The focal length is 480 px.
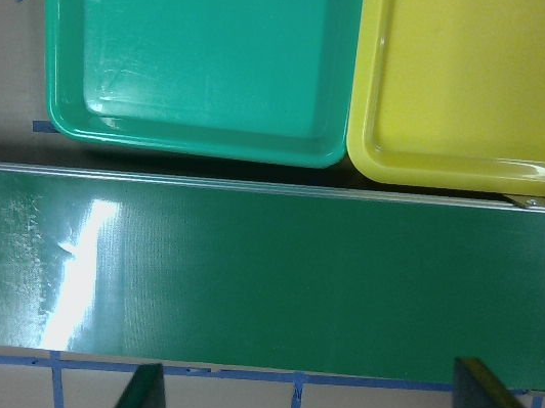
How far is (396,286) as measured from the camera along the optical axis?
367 millimetres

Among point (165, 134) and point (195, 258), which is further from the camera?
point (165, 134)

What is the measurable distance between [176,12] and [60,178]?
16.2 cm

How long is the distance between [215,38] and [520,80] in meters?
0.253

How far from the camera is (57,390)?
488 millimetres

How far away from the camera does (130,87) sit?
403 mm

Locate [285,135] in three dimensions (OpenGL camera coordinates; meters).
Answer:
(0.011, 0.059, -0.409)

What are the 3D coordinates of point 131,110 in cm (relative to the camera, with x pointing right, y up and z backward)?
(-12.1, 8.0, -40.8)

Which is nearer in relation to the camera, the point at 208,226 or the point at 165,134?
the point at 208,226

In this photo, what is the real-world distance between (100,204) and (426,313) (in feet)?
0.864

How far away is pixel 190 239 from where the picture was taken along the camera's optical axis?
0.363 meters

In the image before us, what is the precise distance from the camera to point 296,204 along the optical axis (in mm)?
353

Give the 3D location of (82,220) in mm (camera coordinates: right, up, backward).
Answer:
(-145, -12, -362)

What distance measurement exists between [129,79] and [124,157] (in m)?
0.068

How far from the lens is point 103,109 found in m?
0.409

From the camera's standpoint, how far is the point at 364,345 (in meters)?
0.380

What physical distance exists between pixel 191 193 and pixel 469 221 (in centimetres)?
20.7

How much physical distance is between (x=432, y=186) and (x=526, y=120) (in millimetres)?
100

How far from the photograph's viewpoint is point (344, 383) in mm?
474

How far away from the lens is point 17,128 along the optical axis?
41.7cm

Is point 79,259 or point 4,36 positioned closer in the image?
point 79,259
